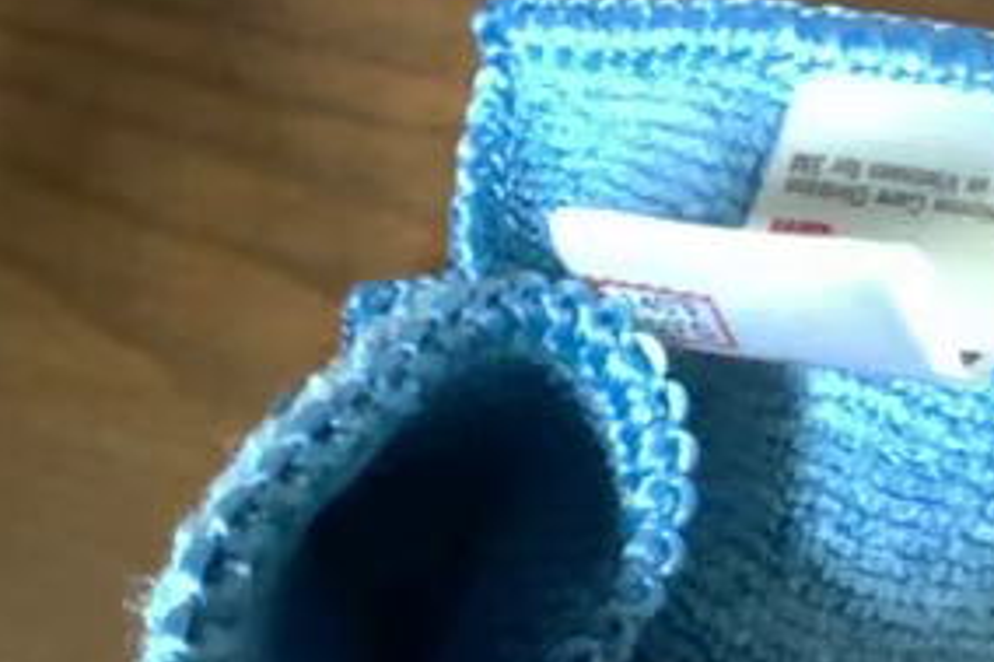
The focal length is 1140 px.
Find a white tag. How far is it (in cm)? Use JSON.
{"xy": [887, 274], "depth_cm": 10.3}
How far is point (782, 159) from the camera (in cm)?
11.5
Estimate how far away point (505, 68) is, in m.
0.125
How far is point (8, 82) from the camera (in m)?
0.194
